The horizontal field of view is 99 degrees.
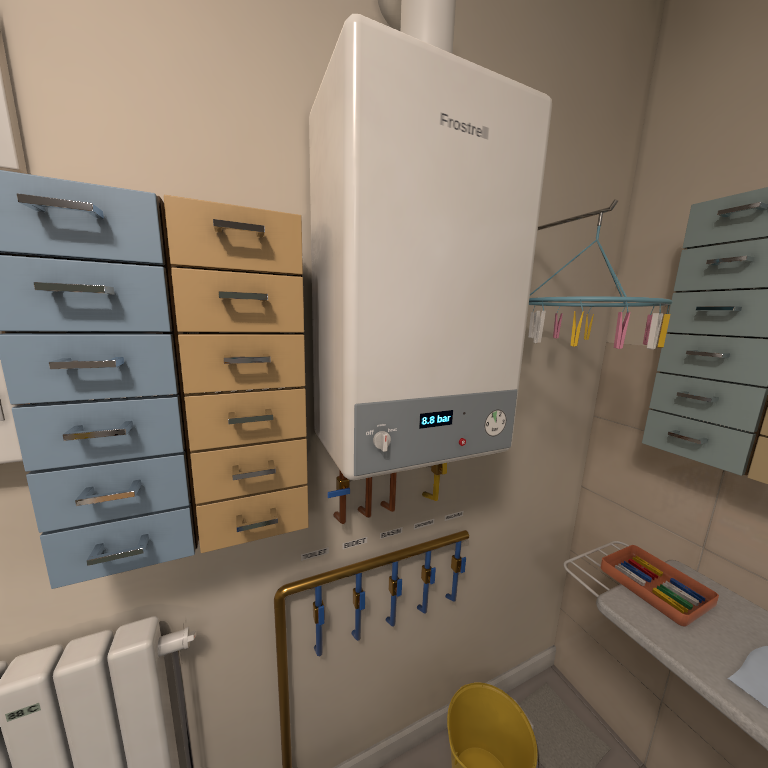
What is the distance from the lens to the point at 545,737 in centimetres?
124.2

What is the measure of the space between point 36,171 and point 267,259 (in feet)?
1.30

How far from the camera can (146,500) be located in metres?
0.54

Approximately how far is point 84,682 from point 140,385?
0.61 m

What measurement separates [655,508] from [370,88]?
141.3cm

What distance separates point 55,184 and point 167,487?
0.45 meters

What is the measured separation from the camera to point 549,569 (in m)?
1.36

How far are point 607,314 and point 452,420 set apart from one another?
93.3 centimetres

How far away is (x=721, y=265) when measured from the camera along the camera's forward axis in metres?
0.79

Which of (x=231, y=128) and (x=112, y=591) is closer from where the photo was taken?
(x=231, y=128)

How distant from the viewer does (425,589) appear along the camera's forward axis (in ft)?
3.37

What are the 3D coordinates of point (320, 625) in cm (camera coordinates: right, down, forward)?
(-17.4, 66.2, 88.6)

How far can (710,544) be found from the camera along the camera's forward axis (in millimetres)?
971

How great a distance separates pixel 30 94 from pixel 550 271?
120.3 cm

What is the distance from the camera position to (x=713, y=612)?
802 millimetres

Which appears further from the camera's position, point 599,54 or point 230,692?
point 599,54

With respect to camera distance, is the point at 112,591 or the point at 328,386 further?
the point at 112,591

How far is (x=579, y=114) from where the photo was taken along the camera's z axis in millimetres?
948

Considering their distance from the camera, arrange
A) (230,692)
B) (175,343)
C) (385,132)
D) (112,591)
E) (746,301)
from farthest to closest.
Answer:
(230,692), (746,301), (112,591), (175,343), (385,132)

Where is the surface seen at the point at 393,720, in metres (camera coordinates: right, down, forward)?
(0.034, 1.199, 1.153)

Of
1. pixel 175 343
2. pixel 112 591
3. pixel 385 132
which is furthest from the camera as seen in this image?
pixel 112 591

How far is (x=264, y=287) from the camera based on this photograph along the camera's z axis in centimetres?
54.3

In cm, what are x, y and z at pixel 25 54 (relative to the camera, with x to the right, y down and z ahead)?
(-54.9, -50.5, 49.5)
